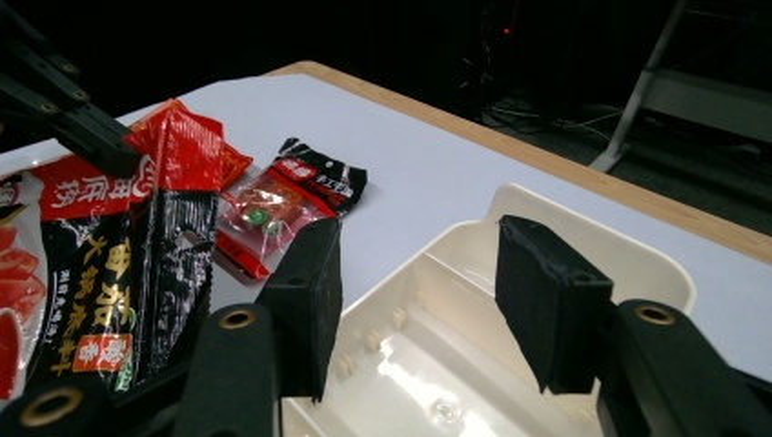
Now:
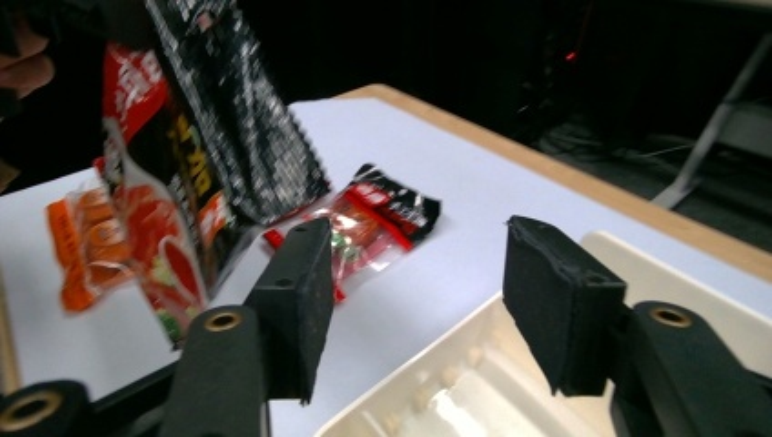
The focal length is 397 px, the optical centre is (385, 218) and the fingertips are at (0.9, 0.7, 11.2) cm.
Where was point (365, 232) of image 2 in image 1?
[288, 206]
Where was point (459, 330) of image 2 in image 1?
[379, 291]
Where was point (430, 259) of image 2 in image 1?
[358, 229]
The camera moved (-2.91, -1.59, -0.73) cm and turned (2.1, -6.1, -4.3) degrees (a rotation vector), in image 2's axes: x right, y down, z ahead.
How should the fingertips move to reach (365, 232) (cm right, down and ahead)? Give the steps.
Same point in image 1: (288, 206)
Lens distortion: small
Corrected for the turn = (288, 206) rotated by (-2.1, 6.1, 4.3) degrees = (332, 215)
Shift in x = 332 − 365 = -33 px
Pixels from centre = 332 − 385 = -53 px
Depth = (focal length × move right − pixels from centre × move ahead) ÷ shift = (397 × (-2.91) − (-53) × (-0.73)) ÷ (-33) = (-1155.27 − 38.69) ÷ (-33) = -1193.96 ÷ (-33) = 36.2 cm
Right of the camera = (x − centre x) × depth ÷ focal length = (365 − 385) × 36.2 ÷ 397 = -1.8 cm
Down from the camera = (y − centre y) × depth ÷ focal length = (232 − 218) × 36.2 ÷ 397 = 1.3 cm
Offset = (right, down, depth) − fingertips = (-1.8, 1.3, 36.2) − (0.9, 0.7, 11.2) = (-2.7, 0.6, 25.0) cm
Between the fingers? no
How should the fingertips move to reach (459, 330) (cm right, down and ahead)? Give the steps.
Same point in image 1: (379, 291)
Lens distortion: small
Corrected for the turn = (379, 291) rotated by (-2.1, 6.1, 4.3) degrees = (415, 307)
Shift in x = 415 − 459 = -44 px
Pixels from centre = 415 − 385 = 30 px
Depth = (focal length × move right − pixels from centre × move ahead) ÷ shift = (397 × (-2.91) − 30 × (-0.73)) ÷ (-44) = (-1155.27 − (-21.9)) ÷ (-44) = -1133.37 ÷ (-44) = 25.8 cm
Right of the camera = (x − centre x) × depth ÷ focal length = (459 − 385) × 25.8 ÷ 397 = 4.8 cm
Down from the camera = (y − centre y) × depth ÷ focal length = (330 − 218) × 25.8 ÷ 397 = 7.3 cm
Offset = (right, down, depth) − fingertips = (4.8, 7.3, 25.8) − (0.9, 0.7, 11.2) = (3.9, 6.6, 14.6) cm
Between the fingers? no
